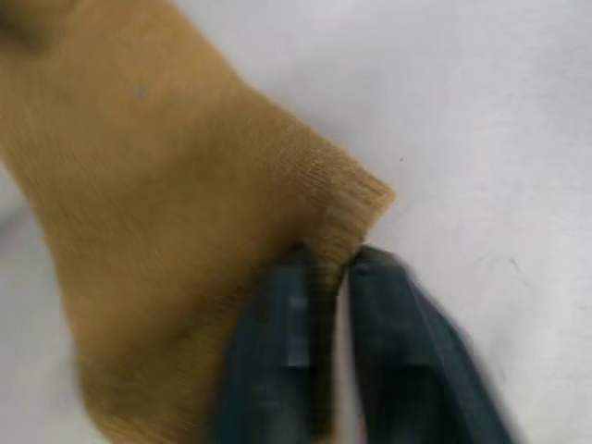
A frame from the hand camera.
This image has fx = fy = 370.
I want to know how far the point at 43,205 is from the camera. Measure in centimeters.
9.9 centimeters
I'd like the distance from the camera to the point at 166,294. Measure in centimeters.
9.1 centimeters
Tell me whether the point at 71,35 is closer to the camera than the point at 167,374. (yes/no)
no
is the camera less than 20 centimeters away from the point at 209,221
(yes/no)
yes
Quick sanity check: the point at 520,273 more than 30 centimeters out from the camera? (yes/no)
no
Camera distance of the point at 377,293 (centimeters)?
7.1 centimeters
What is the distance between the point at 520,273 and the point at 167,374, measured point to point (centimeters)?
10.6 centimeters
